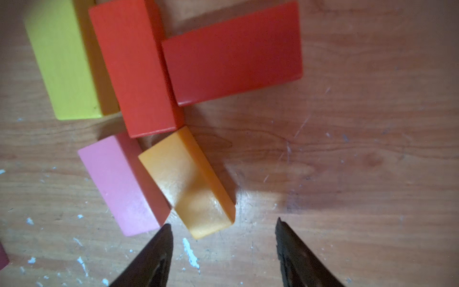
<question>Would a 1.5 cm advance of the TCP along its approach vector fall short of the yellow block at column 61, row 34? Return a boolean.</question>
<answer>true</answer>
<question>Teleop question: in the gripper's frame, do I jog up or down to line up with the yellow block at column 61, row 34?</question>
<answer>up</answer>
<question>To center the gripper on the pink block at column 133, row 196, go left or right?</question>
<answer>left</answer>
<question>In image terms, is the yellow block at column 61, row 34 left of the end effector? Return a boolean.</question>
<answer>true</answer>
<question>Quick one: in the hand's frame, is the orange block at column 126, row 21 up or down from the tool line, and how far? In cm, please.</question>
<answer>up: 10.2 cm</answer>
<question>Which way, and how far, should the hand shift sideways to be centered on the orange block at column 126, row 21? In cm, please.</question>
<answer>left: 4.9 cm</answer>
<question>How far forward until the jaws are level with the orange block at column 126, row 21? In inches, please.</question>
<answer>1.3 in</answer>
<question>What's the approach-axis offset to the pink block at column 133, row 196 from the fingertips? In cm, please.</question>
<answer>1.6 cm</answer>
